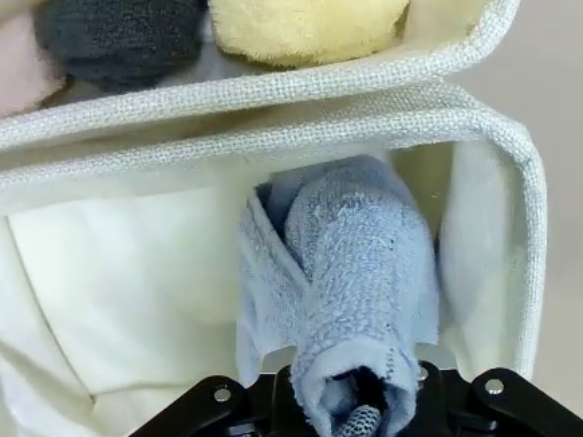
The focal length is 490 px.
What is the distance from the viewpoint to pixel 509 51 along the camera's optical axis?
24.2 cm

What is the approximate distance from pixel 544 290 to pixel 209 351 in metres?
0.239

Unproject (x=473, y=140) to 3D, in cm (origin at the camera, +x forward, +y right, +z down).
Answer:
(13.5, 5.3, -2.3)

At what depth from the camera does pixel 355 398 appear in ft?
0.322

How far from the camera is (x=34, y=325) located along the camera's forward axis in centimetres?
29.0

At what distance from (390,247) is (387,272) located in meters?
0.014

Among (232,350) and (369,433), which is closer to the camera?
(369,433)

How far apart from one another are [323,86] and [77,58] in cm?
11.6

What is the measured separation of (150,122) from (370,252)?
74 mm

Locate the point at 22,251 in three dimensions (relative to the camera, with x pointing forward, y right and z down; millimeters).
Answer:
(277, -172, 22)

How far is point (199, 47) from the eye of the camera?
19.3 centimetres

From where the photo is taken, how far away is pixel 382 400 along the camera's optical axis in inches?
3.77

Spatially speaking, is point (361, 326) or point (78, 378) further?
point (78, 378)

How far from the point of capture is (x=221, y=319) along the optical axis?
304 millimetres

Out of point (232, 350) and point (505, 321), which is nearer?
point (505, 321)

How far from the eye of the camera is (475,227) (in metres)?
0.164

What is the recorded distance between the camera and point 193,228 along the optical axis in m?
0.275

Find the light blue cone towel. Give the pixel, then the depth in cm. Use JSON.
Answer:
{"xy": [351, 292], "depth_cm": 10.8}
